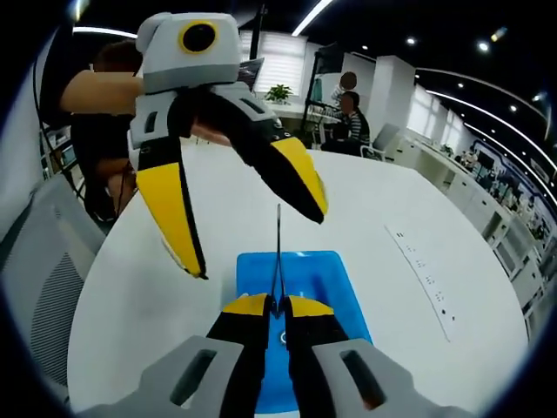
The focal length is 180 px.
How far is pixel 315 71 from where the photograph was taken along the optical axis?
1.41 meters

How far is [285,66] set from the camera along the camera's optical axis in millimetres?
3146

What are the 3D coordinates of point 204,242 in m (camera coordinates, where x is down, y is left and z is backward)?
(0.046, 0.115, -0.266)

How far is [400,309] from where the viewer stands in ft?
0.66

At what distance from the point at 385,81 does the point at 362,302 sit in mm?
4327

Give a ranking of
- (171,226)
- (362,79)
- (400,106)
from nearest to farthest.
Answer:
(171,226) → (400,106) → (362,79)

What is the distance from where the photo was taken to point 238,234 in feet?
0.95

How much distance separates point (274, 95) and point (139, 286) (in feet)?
10.19

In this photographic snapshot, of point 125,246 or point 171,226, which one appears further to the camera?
point 125,246

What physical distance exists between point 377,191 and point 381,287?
0.34 metres

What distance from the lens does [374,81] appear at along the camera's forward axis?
9.659ft

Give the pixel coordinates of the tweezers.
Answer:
(278,249)

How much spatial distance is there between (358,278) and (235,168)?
0.40m

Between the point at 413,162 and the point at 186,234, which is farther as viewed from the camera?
the point at 413,162

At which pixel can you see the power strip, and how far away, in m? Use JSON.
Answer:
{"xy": [423, 272], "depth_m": 0.260}

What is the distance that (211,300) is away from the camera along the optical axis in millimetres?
194

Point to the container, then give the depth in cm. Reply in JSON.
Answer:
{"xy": [305, 279], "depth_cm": 23.3}

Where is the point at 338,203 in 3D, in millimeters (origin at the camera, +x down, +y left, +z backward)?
(-21, -134, -406)

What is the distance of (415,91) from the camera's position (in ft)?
9.91

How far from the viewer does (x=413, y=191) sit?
0.57 meters
